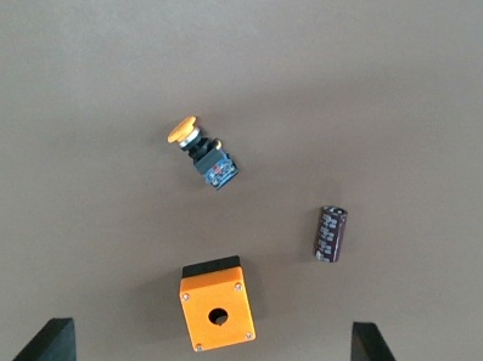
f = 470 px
Input: vertical offset of the button @ 205,151 from the tool axis in the gripper frame?
Output: up by 30 mm
